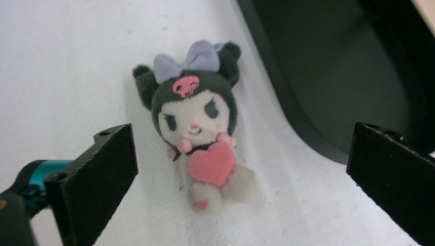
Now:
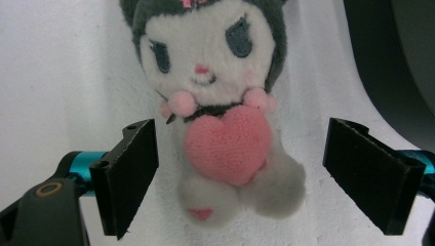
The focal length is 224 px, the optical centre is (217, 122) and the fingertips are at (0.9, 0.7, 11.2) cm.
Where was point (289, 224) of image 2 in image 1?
[261, 225]
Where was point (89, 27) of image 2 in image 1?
[114, 108]
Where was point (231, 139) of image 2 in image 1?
[213, 159]
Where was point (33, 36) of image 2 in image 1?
[76, 118]
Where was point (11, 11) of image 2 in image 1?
[63, 104]
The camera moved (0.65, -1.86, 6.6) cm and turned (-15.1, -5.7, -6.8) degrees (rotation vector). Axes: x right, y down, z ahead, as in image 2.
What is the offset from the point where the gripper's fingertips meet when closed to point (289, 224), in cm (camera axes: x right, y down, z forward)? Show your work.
Same point in image 1: (261, 225)
Lens distortion: small
Corrected for the turn = (261, 225) rotated by (15.1, 5.7, 6.8) degrees = (272, 167)
Disparity in y = 167 − 224 = -57 px
Pixels from centre = 167 − 122 = 45 px
Depth = (focal length × move down − pixels from centre × move ahead) ÷ disparity = (224 × (-1.86) − 45 × 6.6) ÷ (-57) = (-416.64 − 297) ÷ (-57) = -713.64 ÷ (-57) = 12.5 cm
Right of the camera = (x − centre x) × depth ÷ focal length = (289 − 217) × 12.5 ÷ 224 = 4.0 cm
Down from the camera = (y − centre y) × depth ÷ focal length = (224 − 122) × 12.5 ÷ 224 = 5.7 cm
Offset = (right, down, depth) − fingertips = (4.0, 5.7, 12.5) − (0.9, 0.7, 11.2) = (3.1, 5.0, 1.3) cm
If I closed now, would that point be between the fingertips? no
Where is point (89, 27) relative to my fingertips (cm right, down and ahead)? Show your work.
Same point in image 1: (114, 108)
Lens distortion: small
Corrected for the turn = (114, 108) rotated by (15.1, 5.7, 6.8) degrees = (141, 37)
Disparity in x = 141 − 89 = 52 px
Pixels from centre = 141 − 217 = -76 px
Depth = (focal length × move right − pixels from centre × move ahead) ÷ disparity = (224 × 0.65 − (-76) × 6.6) ÷ 52 = (145.6 − (-501.6)) ÷ 52 = 647.2 ÷ 52 = 12.4 cm
Right of the camera = (x − centre x) × depth ÷ focal length = (89 − 217) × 12.4 ÷ 224 = -7.1 cm
Down from the camera = (y − centre y) × depth ÷ focal length = (27 − 122) × 12.4 ÷ 224 = -5.3 cm
Offset = (right, down, depth) − fingertips = (-7.1, -5.3, 12.4) − (0.9, 0.7, 11.2) = (-8.0, -6.0, 1.2) cm
If I closed now, would that point be between the fingertips? no
